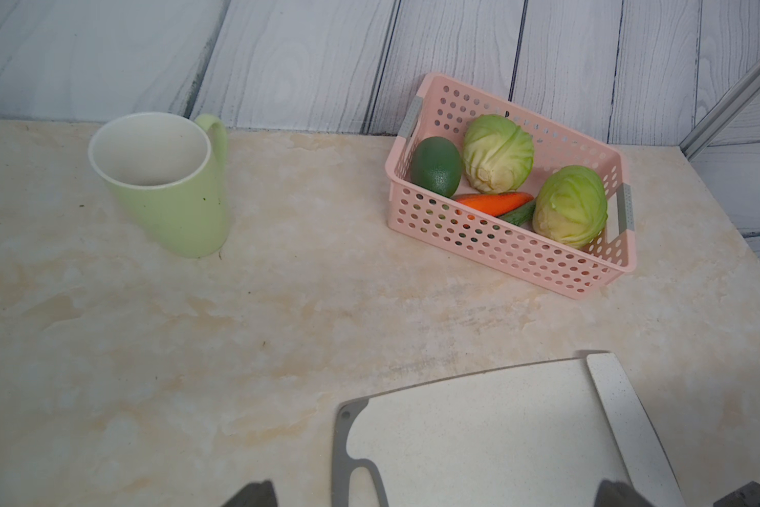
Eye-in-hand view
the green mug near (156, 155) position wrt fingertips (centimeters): left 23, then up 5, then forward 25
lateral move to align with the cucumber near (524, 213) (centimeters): right 13
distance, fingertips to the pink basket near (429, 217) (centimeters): 31
